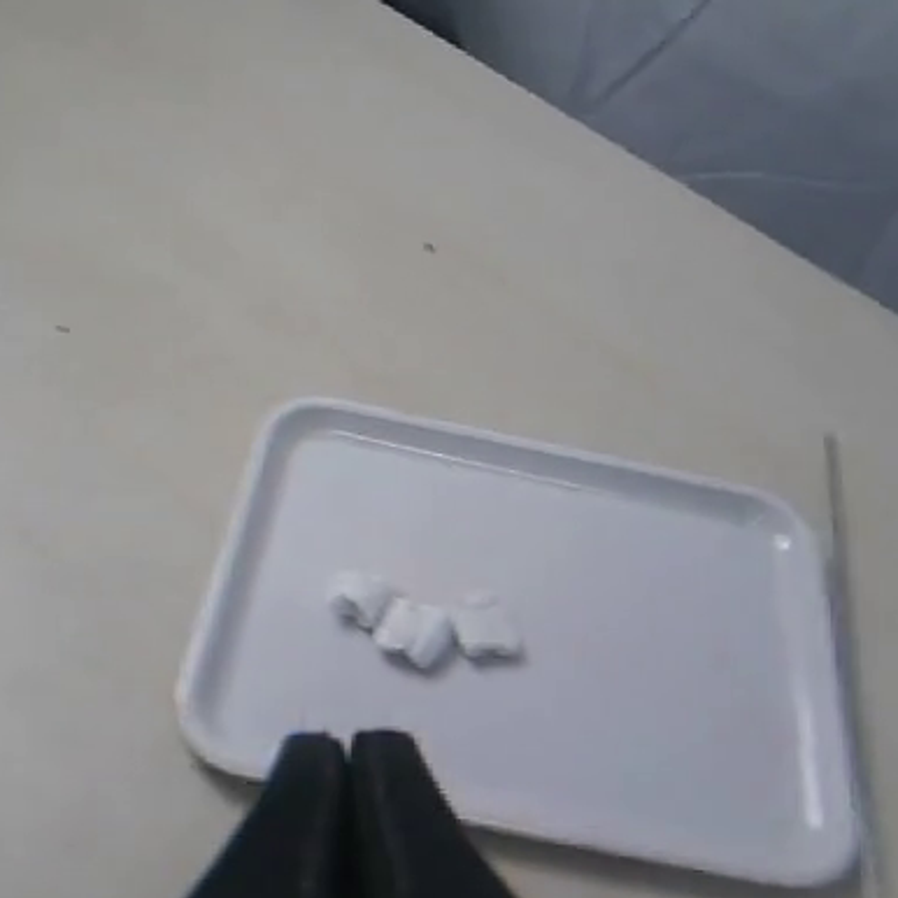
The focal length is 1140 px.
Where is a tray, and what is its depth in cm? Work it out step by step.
Position in the image: (666, 727)
Edge pixels: (214, 572), (837, 704)
Size in the image = sqrt((837 - 214)^2 + (704 - 572)^2) = 637 px
Physical size ≈ 25.8 cm
Depth = focal length * physical size / size in the image = 1140 * 25.8 / 637 = 46.2 cm
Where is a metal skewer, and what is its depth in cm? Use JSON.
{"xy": [847, 645], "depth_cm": 49.7}
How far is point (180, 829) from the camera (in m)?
0.397
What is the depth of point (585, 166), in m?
0.710
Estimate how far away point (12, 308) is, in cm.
55.6
